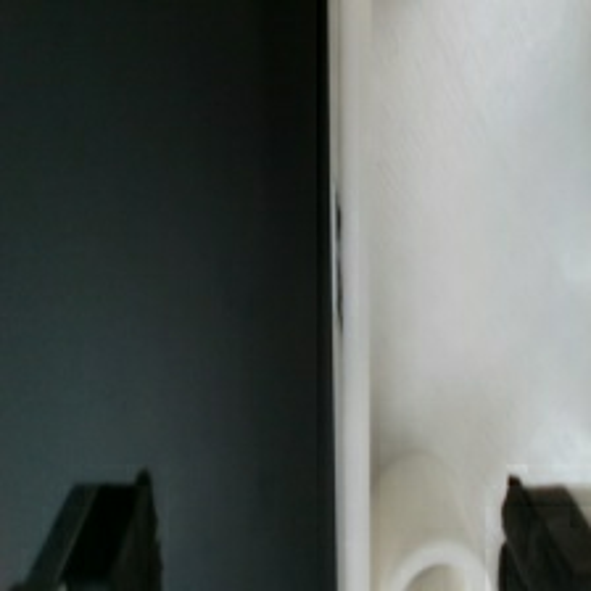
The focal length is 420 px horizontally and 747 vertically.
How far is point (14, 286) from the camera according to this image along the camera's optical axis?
12.9 cm

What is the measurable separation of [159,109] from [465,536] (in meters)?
0.11

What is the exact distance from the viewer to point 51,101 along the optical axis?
12.0 cm

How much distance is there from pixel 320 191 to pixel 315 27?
2.6cm

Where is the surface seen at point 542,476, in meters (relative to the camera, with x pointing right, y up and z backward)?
(0.082, -0.035, -0.141)

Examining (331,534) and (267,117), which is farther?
(331,534)

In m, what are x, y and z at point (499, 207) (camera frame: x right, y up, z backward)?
(0.059, 0.014, -0.124)

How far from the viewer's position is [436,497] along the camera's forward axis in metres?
0.13

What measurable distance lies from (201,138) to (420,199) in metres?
0.07

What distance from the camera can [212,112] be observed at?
0.396ft

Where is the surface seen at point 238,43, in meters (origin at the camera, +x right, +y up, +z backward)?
(-0.017, 0.039, -0.117)

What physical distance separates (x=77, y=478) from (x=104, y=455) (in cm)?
1.1

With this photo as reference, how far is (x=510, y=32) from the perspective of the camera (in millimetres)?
116

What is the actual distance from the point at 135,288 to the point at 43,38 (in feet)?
0.15

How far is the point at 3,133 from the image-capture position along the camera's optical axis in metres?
0.12

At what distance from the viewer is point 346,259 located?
0.11m

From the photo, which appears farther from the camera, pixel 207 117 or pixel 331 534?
pixel 331 534

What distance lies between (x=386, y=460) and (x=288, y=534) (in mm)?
38

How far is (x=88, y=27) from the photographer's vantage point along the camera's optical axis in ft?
0.38

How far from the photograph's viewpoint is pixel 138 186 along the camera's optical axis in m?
0.12
